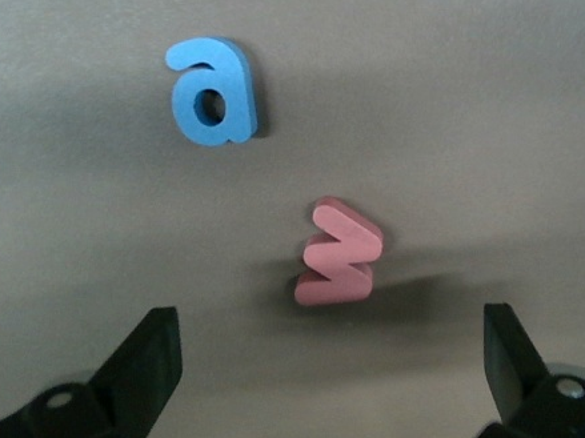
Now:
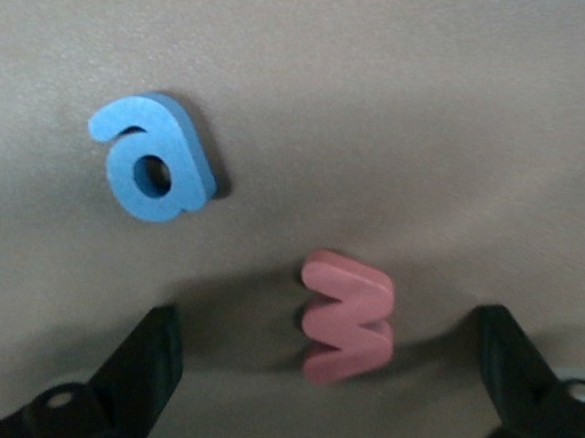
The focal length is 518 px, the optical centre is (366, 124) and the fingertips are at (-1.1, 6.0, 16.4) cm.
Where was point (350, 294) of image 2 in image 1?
[348, 237]
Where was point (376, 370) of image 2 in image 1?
[356, 301]
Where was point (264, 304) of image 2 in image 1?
[275, 230]
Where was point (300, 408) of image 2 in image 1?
[284, 322]
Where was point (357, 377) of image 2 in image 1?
[340, 303]
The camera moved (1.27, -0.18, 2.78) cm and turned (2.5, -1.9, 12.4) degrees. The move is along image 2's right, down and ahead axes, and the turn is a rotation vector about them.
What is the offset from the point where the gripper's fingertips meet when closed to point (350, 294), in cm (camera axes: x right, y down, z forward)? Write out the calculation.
Same point in image 1: (348, 237)
Lens distortion: small
Corrected for the turn = (348, 237) rotated by (-2.5, 1.9, -12.4) degrees = (392, 260)
Parallax in x = 392 - 350 = 42 px
Pixels from centre = 392 - 366 = 26 px
Depth = (focal length · move right - pixels from centre · move ahead) / parallax = (518 · 1.27 - 26 · 2.78) / 42 = (657.86 - 72.28) / 42 = 585.58 / 42 = 13.9 cm
Right of the camera = (x - centre x) · depth / focal length = (350 - 366) · 13.9 / 518 = -0.4 cm
Down from the camera = (y - centre y) · depth / focal length = (294 - 124) · 13.9 / 518 = 4.6 cm
From the fingertips = (right, down, depth) - fingertips = (-0.4, 4.6, 13.9) - (-1.1, 6.0, 16.4) = (0.7, -1.4, -2.5) cm
Between the fingers? maybe
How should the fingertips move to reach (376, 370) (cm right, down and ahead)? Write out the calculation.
Same point in image 1: (356, 301)
Lens distortion: small
Corrected for the turn = (356, 301) rotated by (-2.5, 1.9, -12.4) degrees = (414, 323)
Parallax in y = 323 - 370 = -47 px
Pixels from centre = 323 - 124 = 199 px
Depth = (focal length · move down - pixels from centre · move ahead) / parallax = (518 · (-0.18) - 199 · 2.78) / (-47) = (-93.24 - 553.22) / (-47) = -646.46 / (-47) = 13.8 cm
Right of the camera = (x - centre x) · depth / focal length = (376 - 366) · 13.8 / 518 = 0.3 cm
Down from the camera = (y - centre y) · depth / focal length = (370 - 124) · 13.8 / 518 = 6.6 cm
From the fingertips = (right, down, depth) - fingertips = (0.3, 6.6, 13.8) - (-1.1, 6.0, 16.4) = (1.4, 0.6, -2.6) cm
Between the fingers? maybe
